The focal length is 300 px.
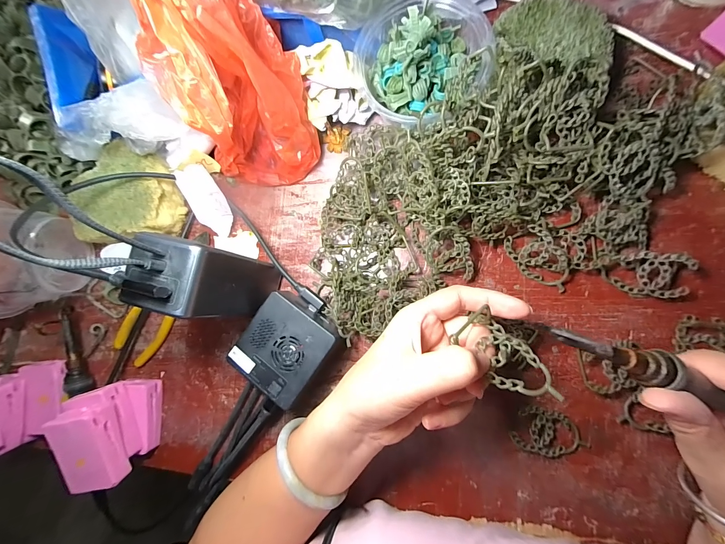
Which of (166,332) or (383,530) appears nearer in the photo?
(383,530)

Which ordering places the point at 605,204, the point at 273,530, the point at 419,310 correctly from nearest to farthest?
the point at 419,310
the point at 273,530
the point at 605,204

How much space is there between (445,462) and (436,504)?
0.124 ft

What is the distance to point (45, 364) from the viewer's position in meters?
0.325

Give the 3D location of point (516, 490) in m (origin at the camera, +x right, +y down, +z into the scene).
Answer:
(0.136, 0.193, 0.269)

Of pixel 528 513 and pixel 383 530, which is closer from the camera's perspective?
pixel 383 530

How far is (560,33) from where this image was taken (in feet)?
0.843

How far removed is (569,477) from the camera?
0.867 ft

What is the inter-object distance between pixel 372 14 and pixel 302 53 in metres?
0.068

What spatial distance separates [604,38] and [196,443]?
1.740 ft

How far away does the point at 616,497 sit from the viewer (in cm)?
25.8

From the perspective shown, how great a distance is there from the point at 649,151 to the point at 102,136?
0.466 m

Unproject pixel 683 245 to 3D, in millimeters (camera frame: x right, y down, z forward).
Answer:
(284, -24, 269)

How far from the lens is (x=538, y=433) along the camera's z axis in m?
0.258

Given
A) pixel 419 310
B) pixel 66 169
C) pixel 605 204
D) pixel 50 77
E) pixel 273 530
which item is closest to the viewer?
pixel 419 310

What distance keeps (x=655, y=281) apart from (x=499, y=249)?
0.407ft

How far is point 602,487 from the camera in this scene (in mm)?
260

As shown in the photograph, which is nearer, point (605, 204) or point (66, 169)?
point (605, 204)

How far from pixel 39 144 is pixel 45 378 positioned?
0.907 ft

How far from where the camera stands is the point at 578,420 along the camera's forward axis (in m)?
0.266

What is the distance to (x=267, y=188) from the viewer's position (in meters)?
0.334

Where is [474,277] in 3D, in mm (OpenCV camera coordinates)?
(107, 5, 291)

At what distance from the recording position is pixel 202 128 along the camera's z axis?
0.661ft
